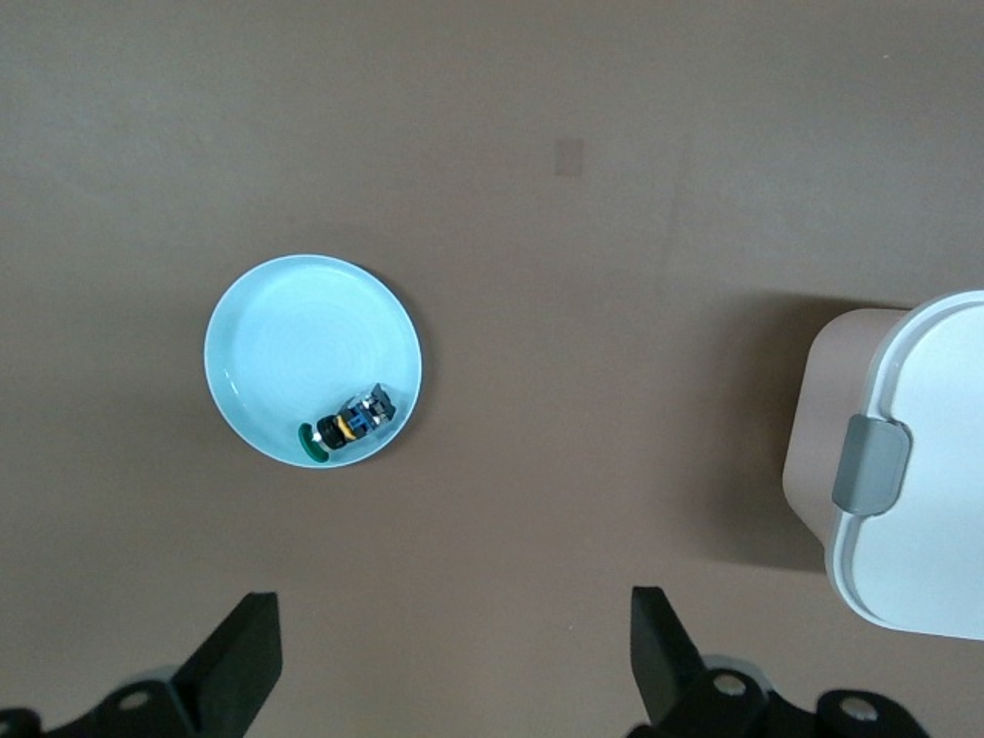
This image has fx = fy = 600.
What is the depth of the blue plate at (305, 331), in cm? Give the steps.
True span ≈ 18.4 cm
Edge pixels: (234, 283), (390, 438)
Span in pixels = √((390 - 234)² + (438 - 283)²) = 220 px
Depth = focal length × true span / span in pixels = 600 × 18.4 / 220 = 50.2 cm
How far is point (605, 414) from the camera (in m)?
0.533
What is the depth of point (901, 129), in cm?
48.3
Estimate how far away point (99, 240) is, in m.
0.502
